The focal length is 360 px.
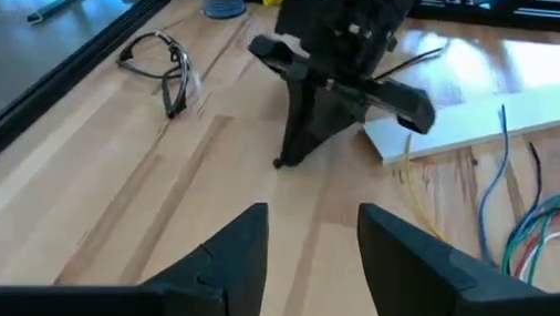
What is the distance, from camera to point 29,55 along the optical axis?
1754 millimetres

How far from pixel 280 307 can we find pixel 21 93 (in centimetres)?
33.9

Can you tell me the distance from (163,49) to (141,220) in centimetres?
25.4

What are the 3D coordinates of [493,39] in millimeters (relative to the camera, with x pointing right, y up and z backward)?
(270, 150, -451)

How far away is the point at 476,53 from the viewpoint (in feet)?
1.407

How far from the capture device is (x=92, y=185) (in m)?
0.301

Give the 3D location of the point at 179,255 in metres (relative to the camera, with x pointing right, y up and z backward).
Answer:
(-0.072, -0.070, -0.255)

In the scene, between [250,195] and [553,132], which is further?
[553,132]

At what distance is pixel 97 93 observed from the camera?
390 mm

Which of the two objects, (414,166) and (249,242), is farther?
(414,166)

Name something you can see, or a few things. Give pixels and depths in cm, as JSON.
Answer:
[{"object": "table", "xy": [244, 179], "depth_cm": 30.3}]

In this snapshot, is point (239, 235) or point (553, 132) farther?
point (553, 132)

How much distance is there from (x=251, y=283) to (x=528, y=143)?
0.336 metres

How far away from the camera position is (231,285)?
0.062 meters

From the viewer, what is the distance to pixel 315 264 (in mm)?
248

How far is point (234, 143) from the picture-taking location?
0.332 m

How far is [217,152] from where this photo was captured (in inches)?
12.77

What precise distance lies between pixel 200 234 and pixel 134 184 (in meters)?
0.080
